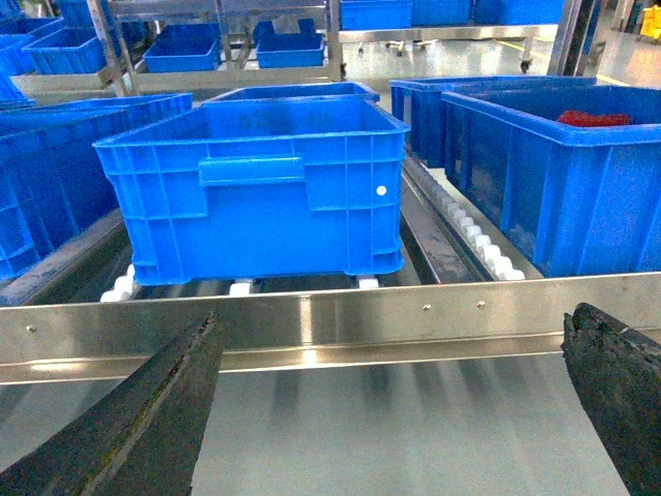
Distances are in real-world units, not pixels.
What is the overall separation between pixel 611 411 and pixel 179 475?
8.8cm

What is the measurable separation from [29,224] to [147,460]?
1.960 feet

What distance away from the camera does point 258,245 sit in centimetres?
44.7

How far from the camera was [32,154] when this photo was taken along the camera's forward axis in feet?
1.759

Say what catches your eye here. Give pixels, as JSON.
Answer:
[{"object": "rail", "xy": [331, 326]}]

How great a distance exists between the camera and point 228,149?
394mm

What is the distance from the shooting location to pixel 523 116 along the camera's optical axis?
1.471ft

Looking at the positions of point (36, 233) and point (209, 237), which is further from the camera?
point (36, 233)

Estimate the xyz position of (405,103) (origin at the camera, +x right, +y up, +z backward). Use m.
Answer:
(0.160, 0.358, -0.961)

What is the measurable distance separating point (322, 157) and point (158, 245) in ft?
0.670

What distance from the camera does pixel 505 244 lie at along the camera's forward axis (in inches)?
23.31

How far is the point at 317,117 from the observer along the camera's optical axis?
80.3 centimetres

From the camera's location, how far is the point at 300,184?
1.380 feet

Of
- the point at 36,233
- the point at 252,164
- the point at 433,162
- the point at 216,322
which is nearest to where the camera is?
the point at 216,322

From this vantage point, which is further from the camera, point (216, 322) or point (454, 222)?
point (454, 222)

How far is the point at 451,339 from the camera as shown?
0.431m

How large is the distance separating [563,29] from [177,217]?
1.097 meters

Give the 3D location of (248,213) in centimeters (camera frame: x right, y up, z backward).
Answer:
(-9.2, 4.6, -43.0)
